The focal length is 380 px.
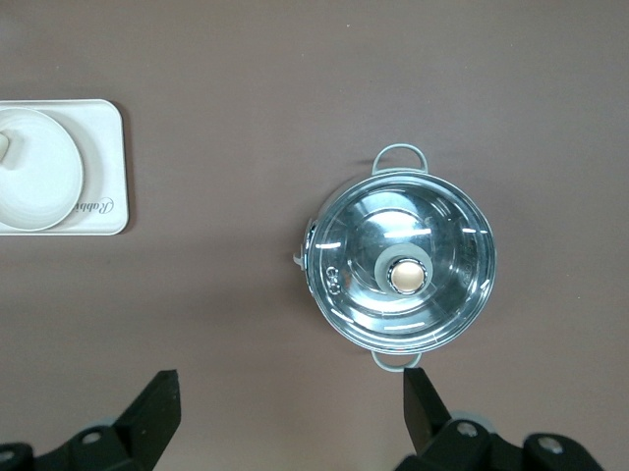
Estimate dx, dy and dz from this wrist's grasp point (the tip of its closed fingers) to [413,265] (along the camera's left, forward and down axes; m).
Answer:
(-0.122, 0.274, -0.027)

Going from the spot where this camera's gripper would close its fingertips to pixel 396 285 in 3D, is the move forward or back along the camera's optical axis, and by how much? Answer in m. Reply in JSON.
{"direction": "forward", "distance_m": 0.275}

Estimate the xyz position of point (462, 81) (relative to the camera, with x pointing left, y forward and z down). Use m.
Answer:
(-0.223, 0.578, -0.238)

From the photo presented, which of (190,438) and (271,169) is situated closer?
(271,169)

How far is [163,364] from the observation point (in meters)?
0.674

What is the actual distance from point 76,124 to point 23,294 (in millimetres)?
319

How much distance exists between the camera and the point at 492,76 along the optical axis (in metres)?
0.574

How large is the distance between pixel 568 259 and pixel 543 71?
29.7cm

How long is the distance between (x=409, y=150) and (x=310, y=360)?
0.389 m

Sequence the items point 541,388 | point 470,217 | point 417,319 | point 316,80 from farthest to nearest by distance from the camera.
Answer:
1. point 541,388
2. point 316,80
3. point 417,319
4. point 470,217

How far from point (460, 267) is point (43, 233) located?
683mm

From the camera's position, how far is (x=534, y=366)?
0.638 meters

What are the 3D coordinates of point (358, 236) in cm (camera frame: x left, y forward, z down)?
(-6.5, 59.7, 0.0)

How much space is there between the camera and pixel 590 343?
2.056ft

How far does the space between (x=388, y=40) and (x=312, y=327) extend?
0.474m

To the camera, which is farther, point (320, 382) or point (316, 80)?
point (320, 382)

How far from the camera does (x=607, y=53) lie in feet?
1.840

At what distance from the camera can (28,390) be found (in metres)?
0.695

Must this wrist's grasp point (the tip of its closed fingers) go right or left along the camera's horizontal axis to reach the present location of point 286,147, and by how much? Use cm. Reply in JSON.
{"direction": "left", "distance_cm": 3.8}

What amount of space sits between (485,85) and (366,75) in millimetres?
182

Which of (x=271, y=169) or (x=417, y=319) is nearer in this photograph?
(x=417, y=319)

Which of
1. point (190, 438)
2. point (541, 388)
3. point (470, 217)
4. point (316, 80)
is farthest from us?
point (190, 438)

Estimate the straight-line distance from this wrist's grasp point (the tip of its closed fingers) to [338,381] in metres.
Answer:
0.535

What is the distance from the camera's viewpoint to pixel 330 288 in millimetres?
518

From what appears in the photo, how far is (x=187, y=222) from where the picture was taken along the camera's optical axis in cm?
63.3

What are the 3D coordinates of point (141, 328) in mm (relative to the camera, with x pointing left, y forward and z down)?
(309, 666, 161)

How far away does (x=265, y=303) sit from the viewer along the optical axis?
64.7cm
